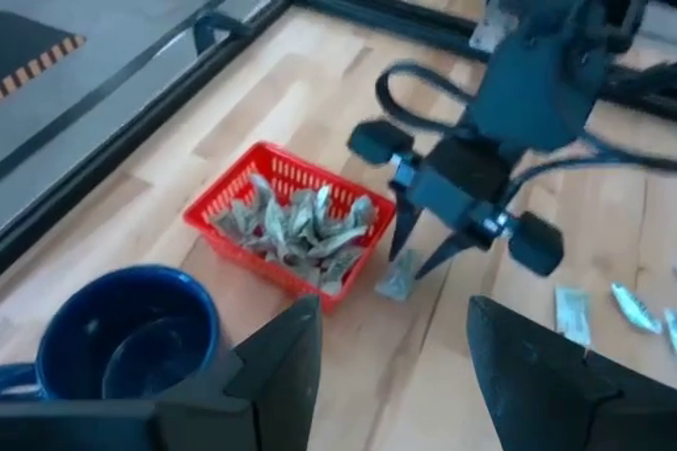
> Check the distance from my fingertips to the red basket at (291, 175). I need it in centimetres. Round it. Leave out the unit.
32
